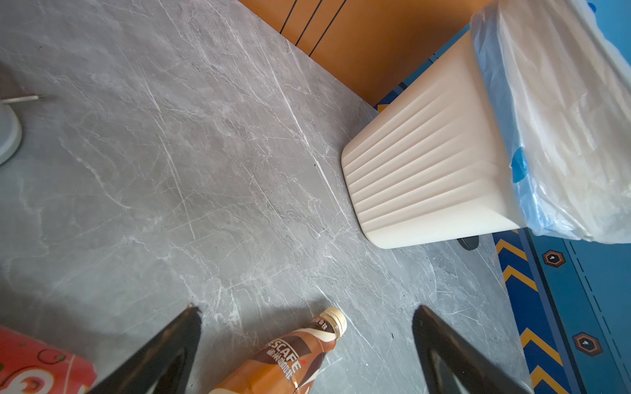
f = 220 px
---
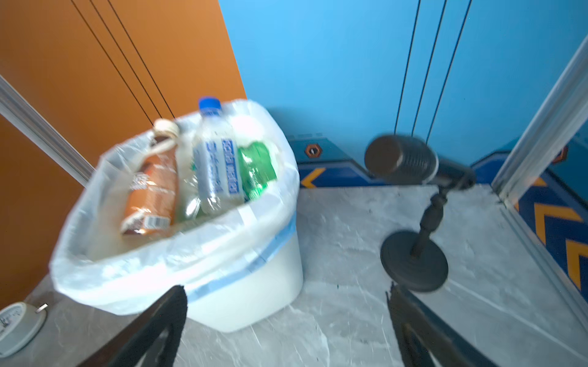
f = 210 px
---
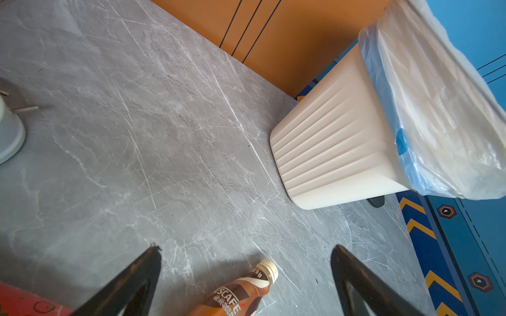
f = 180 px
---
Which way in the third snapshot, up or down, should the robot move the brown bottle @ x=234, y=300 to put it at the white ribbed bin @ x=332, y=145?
up
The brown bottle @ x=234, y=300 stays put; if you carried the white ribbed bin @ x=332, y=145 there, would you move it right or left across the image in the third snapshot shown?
left
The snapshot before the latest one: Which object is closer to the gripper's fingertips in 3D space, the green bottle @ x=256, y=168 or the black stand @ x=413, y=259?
the green bottle
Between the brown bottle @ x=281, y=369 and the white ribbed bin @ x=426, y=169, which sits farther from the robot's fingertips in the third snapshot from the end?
the white ribbed bin
